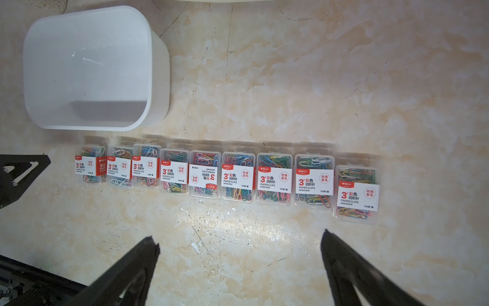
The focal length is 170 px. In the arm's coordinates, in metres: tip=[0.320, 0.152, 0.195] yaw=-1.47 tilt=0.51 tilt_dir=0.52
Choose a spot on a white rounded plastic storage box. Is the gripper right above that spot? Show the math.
White rounded plastic storage box: pixel (97, 58)
Where the gripper would land: (263, 185)
Gap right in the image: about -0.318 m
Gap up in the image: about 0.209 m
Image right, in the arm's axes = (cos(yaw), sin(yaw)) = (cos(-1.47), sin(-1.47)) = (0.101, -0.995)
Image up, in the arm's axes = (-sin(yaw), cos(yaw)) = (0.995, 0.101)
Move = gap right * image right + gap up * image up = -0.318 * (0.101, -0.995) + 0.209 * (0.995, 0.101) = (0.176, 0.338) m
Goal = tip + move = (0.320, 0.152) + (0.176, 0.338) = (0.496, 0.490) m
Distance to move = sqrt(0.176^2 + 0.338^2) = 0.381 m
Lined up (within 0.02 m)? 0.381 >= 0.02, so no
